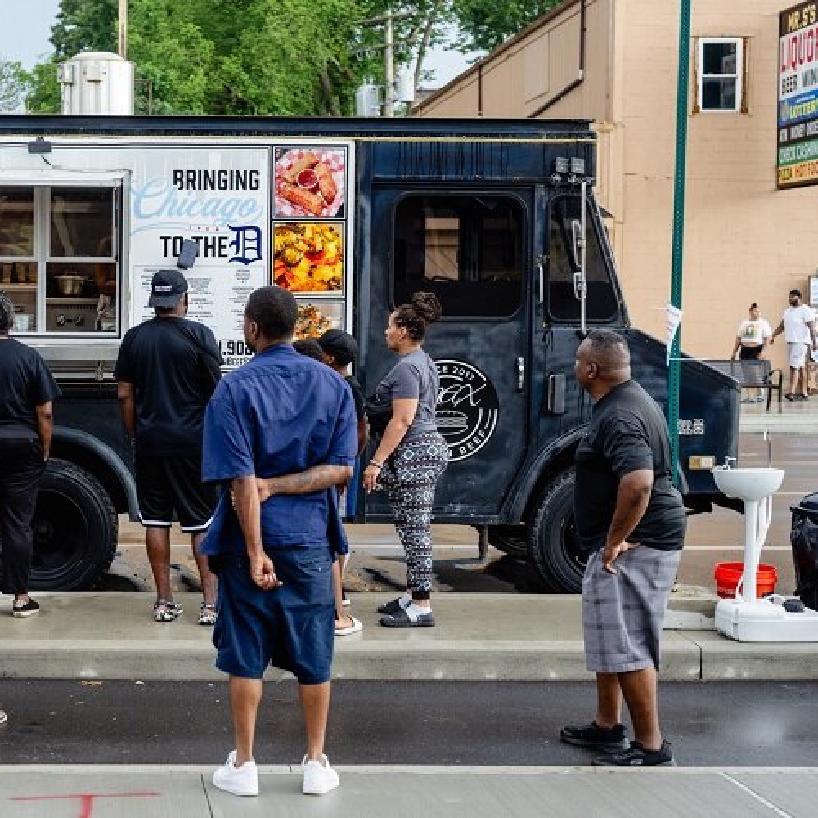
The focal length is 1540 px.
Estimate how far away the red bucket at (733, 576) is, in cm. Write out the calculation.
Opposite edges: (713, 579), (778, 579)
Physical size ≈ 36.9 cm
Size in pixels = 778 - 713 = 65 px
Depth = focal length × physical size / size in pixels = 1540 × 36.9 / 65 = 874.2 cm
